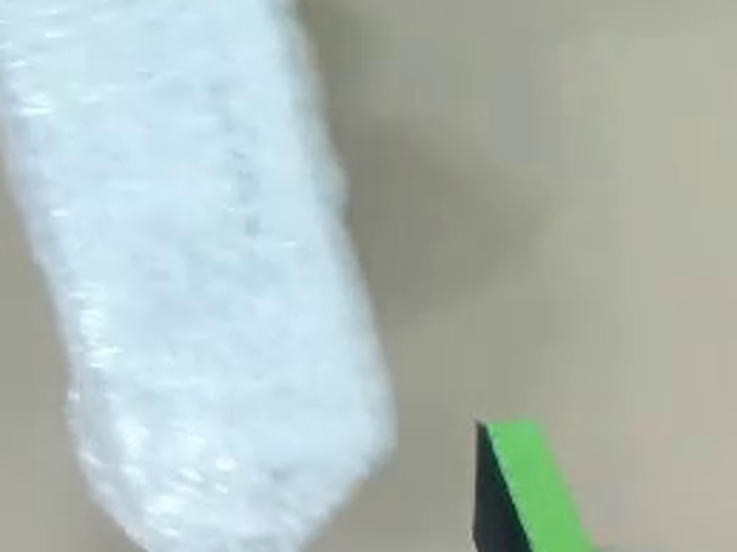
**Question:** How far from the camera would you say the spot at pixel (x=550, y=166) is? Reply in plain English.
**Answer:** The distance between the lens and the spot at pixel (x=550, y=166) is 26.7cm.

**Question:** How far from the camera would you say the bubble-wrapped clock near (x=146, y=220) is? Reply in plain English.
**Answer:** The distance between the lens and the bubble-wrapped clock near (x=146, y=220) is 17.7cm.

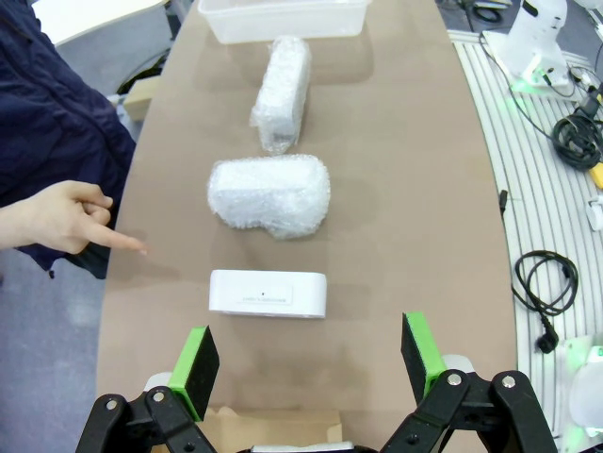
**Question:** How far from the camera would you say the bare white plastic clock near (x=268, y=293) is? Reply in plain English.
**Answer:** The distance between the lens and the bare white plastic clock near (x=268, y=293) is 36.9cm.

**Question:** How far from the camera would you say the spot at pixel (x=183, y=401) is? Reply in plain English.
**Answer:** The distance between the lens and the spot at pixel (x=183, y=401) is 10.3cm.

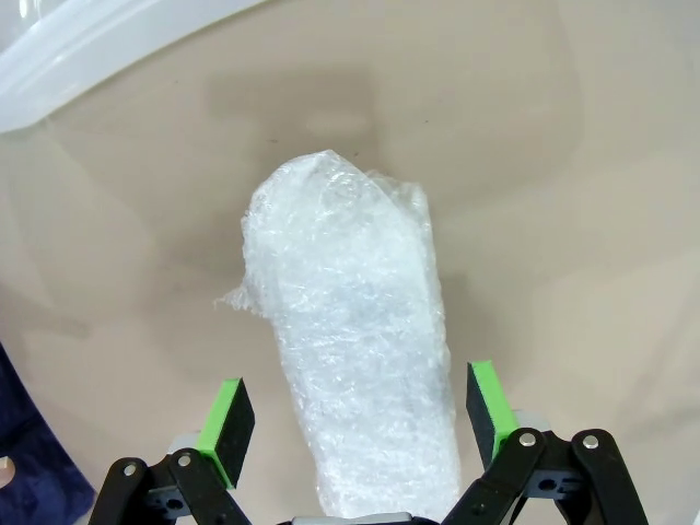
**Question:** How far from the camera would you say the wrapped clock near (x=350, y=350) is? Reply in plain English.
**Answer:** The distance between the lens and the wrapped clock near (x=350, y=350) is 12.3cm.

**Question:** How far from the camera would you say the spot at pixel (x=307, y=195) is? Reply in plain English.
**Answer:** The distance between the lens and the spot at pixel (x=307, y=195) is 10.7cm.

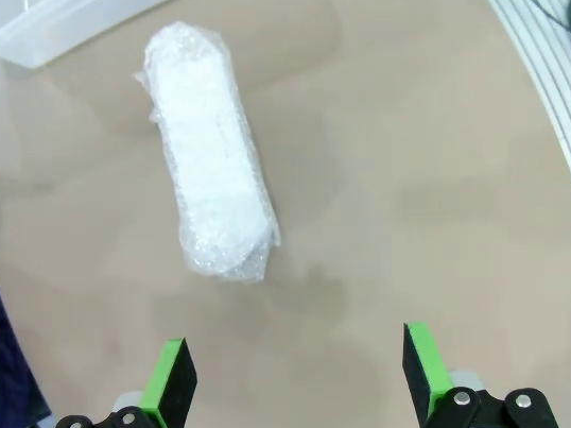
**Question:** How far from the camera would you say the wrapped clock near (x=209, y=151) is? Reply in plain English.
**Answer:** The distance between the lens and the wrapped clock near (x=209, y=151) is 24.4cm.

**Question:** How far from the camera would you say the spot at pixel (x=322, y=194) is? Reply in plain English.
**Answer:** The distance between the lens and the spot at pixel (x=322, y=194) is 32.2cm.

